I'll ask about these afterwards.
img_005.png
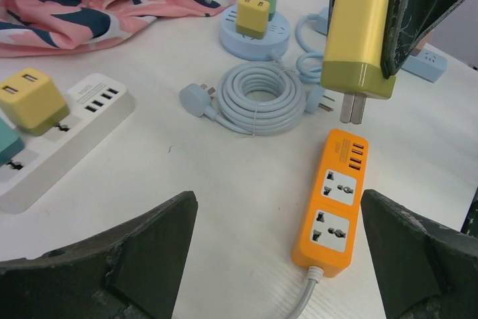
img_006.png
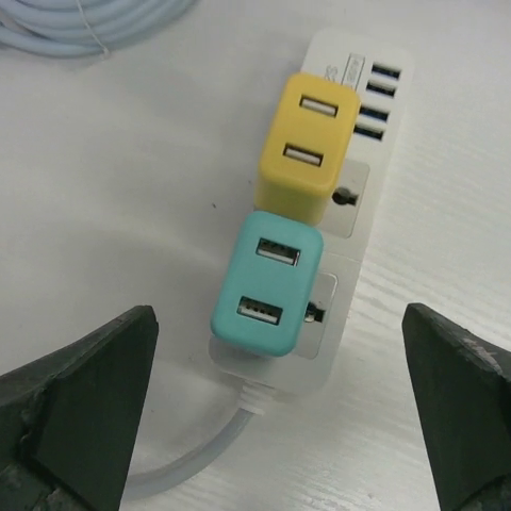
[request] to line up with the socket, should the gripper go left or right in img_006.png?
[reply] right
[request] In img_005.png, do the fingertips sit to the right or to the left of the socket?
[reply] right
